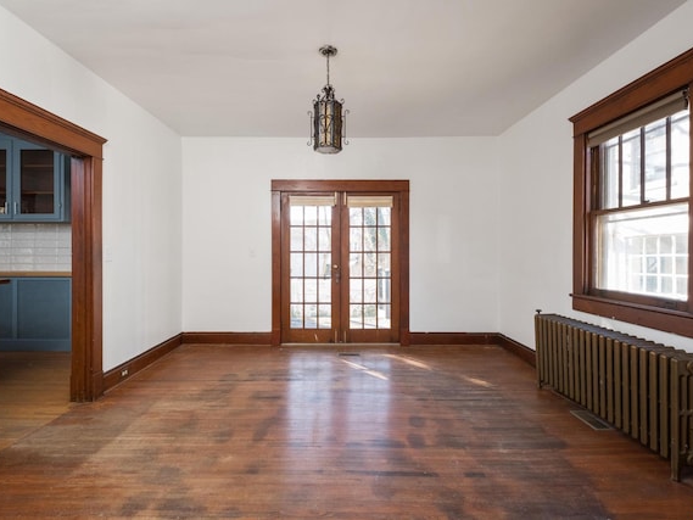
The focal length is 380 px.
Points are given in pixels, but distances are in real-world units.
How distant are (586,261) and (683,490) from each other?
2.00 metres

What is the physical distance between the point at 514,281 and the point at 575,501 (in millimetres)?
3337

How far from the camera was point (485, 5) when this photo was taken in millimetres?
2558

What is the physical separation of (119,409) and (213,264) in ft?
8.54

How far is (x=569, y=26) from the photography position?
2812 mm

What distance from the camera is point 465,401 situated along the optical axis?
3.49m

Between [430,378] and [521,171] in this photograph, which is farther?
[521,171]

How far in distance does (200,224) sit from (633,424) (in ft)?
17.2

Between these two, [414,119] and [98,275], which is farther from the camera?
[414,119]

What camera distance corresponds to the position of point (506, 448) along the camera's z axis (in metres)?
2.65

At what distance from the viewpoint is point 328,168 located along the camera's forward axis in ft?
18.3

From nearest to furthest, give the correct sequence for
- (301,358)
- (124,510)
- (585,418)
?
(124,510) < (585,418) < (301,358)

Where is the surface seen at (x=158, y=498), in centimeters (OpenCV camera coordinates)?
(-103, 131, 207)

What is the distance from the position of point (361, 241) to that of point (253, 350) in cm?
217

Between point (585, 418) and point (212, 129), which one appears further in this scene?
point (212, 129)

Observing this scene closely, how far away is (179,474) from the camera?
2299 millimetres

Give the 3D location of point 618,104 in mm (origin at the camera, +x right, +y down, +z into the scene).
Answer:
(2243, -1291, 3230)

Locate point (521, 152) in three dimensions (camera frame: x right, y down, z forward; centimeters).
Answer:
(222, -136, 492)

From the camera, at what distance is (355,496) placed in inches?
83.5

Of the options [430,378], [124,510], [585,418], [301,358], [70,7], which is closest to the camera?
[124,510]

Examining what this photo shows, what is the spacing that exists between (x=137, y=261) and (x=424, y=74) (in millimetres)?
3589

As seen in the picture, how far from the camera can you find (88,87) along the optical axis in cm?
339

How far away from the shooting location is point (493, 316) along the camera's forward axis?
559cm
